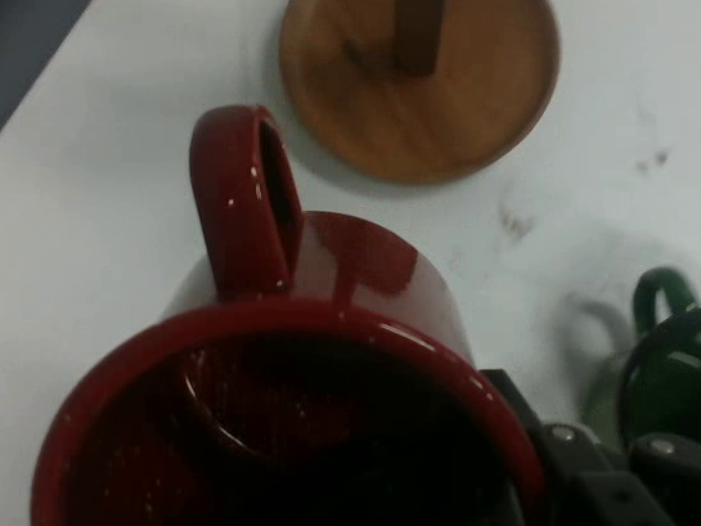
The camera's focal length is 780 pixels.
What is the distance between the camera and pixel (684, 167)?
41.0 centimeters.
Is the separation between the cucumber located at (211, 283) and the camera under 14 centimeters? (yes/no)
I can't spot any cucumber.
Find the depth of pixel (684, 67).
42.3 centimeters.
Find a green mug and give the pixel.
(696, 386)
